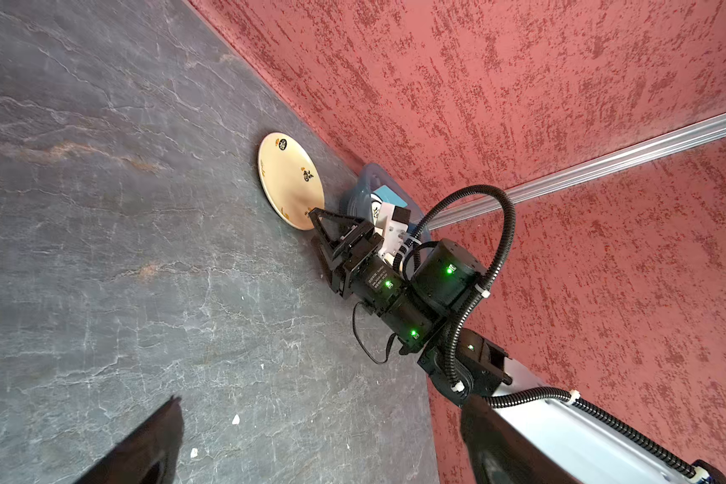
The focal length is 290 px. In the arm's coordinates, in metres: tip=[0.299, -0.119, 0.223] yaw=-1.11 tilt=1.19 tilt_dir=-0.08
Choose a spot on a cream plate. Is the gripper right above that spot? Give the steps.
Cream plate: at (287, 172)
Going straight down, the gripper lands at: (90, 409)
Offset right in the picture ≈ 0.177 m
Offset up in the picture ≈ 0.323 m
Picture right, in the arm's axes = (cos(yaw), sin(yaw)) = (cos(-1.11), sin(-1.11)) = (0.445, -0.896)
Picture up, in the arm's axes = (-sin(yaw), cos(yaw)) = (0.896, 0.445)
Move = offset right * picture right + offset up * picture up = 0.177 * (0.445, -0.896) + 0.323 * (0.896, 0.445) = (0.368, -0.015) m
New position = tip + move = (0.299, -0.119) + (0.368, -0.015) = (0.667, -0.134) m
Distance to move = sqrt(0.368^2 + (-0.015)^2) = 0.368 m
Lined up (within 0.02 m)? 0.368 >= 0.02, so no
